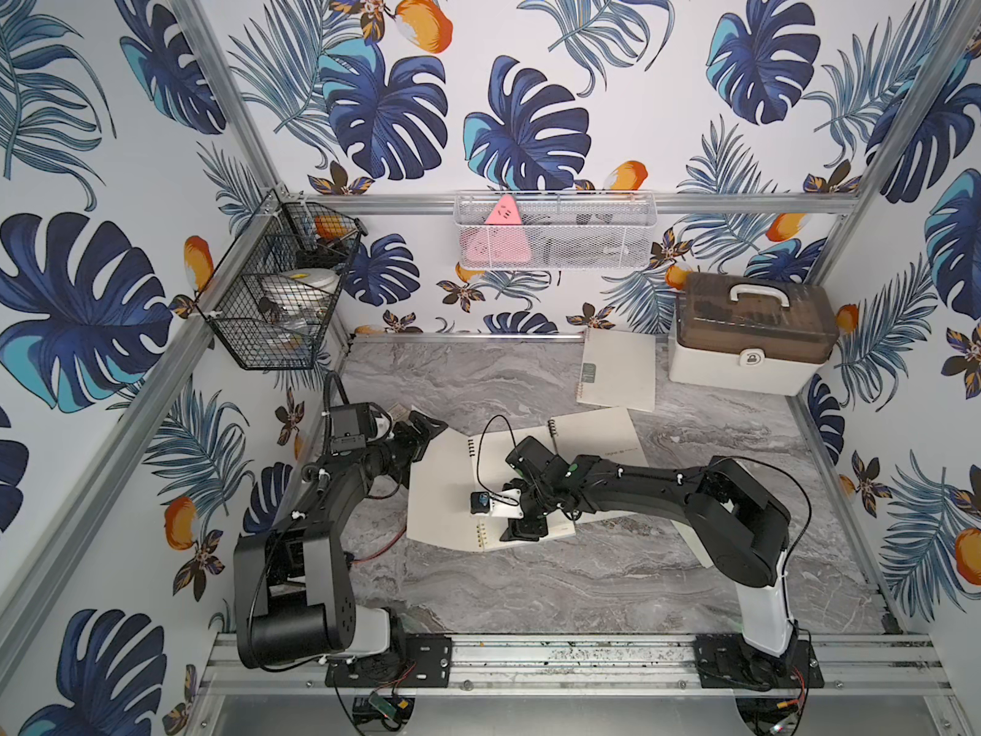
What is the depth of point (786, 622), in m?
0.622
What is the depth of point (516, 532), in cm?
78.1
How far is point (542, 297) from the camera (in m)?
1.181
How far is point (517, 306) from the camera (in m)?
1.207
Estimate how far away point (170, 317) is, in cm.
68.5
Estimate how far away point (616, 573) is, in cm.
86.0
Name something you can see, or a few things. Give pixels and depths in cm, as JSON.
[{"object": "pink triangle ruler", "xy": [503, 240], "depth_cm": 88.7}, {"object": "black wire basket", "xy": [273, 300], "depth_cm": 83.1}]
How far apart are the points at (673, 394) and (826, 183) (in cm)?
54.0
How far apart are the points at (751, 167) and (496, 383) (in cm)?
71.7
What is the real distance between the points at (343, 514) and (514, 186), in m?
0.710
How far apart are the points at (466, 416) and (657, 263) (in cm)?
58.3
